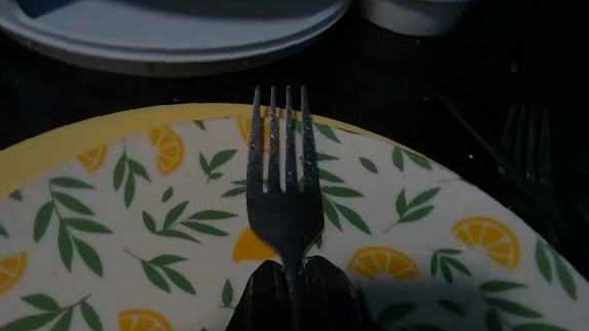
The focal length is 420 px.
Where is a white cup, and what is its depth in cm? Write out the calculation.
Position in the image: (407, 4)
Edge pixels: (361, 5), (468, 5)
Size in pixels = 468 − 361 = 107 px
Actual size ≈ 5.9 cm
Depth = focal length × actual size ÷ size in pixels = 420 × 5.9 ÷ 107 = 23.2 cm
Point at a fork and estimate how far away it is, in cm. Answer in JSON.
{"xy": [286, 216], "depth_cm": 11.4}
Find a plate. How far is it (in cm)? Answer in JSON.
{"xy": [90, 292], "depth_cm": 10.3}
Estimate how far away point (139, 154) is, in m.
0.129
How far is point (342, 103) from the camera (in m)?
0.185
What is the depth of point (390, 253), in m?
0.120
